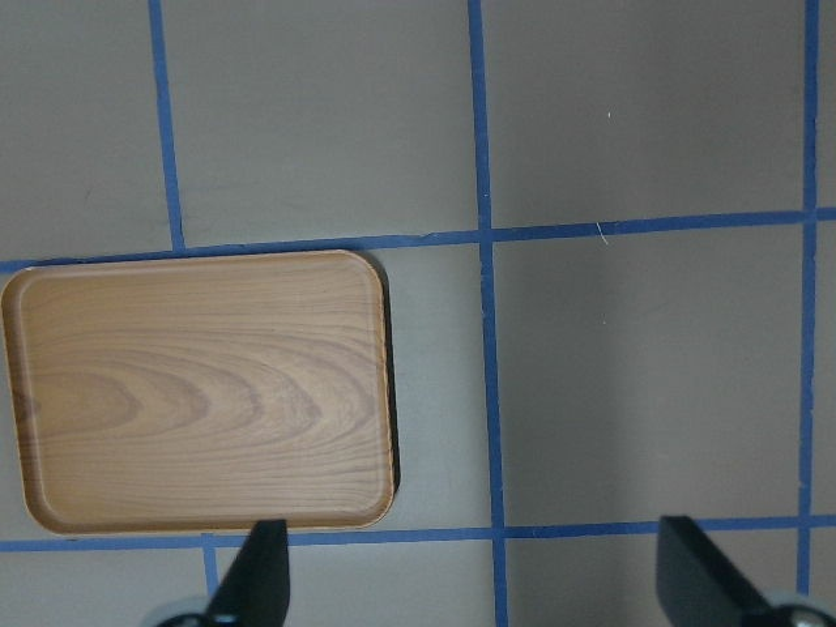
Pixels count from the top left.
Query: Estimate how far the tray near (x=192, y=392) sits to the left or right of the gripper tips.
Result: Roughly 20.2 cm to the left.
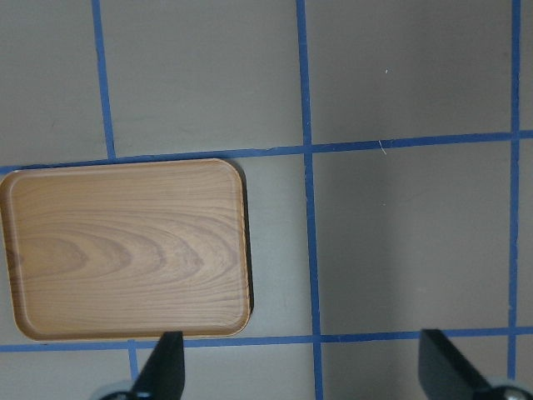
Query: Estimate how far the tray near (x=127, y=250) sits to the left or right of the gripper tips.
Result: Roughly 19.7 cm to the left.
